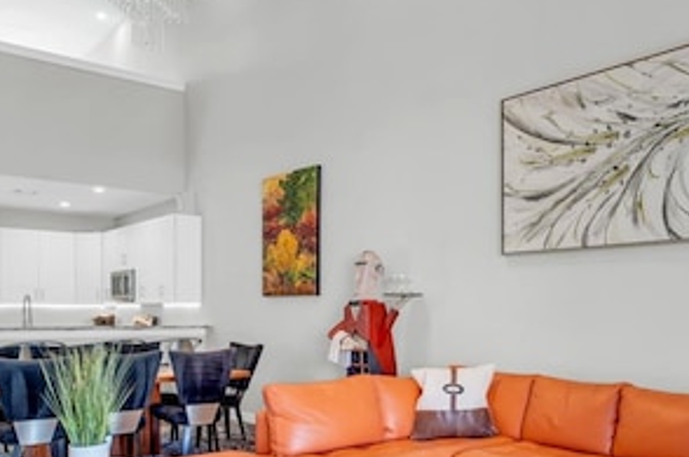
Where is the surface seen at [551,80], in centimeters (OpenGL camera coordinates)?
(130, 92, -417)

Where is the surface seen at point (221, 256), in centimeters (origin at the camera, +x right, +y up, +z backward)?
(-127, -35, -795)

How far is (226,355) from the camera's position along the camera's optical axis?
518 cm

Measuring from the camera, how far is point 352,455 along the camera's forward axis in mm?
3422

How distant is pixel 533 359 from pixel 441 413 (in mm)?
760

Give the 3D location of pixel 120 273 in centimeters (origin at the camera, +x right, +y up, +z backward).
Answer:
(-273, -64, -951)

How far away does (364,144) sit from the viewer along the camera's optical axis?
19.1ft

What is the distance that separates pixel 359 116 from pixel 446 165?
1.22 m

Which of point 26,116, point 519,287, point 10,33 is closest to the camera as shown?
point 519,287

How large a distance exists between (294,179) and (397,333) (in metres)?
2.10

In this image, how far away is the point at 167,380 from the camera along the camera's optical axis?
6.23m

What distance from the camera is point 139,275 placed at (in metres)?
9.10

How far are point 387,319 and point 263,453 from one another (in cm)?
175

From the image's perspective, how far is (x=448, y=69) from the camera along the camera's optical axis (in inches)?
195

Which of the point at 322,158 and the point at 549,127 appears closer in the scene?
the point at 549,127

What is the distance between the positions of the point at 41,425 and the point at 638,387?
3.70 metres

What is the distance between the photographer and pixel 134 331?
26.0 feet

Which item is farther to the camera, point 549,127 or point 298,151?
point 298,151

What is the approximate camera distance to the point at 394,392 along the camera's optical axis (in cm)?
399

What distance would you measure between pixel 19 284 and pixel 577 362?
8.30m

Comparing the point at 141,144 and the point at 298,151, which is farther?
the point at 141,144

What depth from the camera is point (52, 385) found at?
4154 millimetres

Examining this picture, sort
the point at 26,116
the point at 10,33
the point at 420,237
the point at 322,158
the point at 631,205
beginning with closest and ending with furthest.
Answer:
the point at 631,205 → the point at 420,237 → the point at 322,158 → the point at 26,116 → the point at 10,33
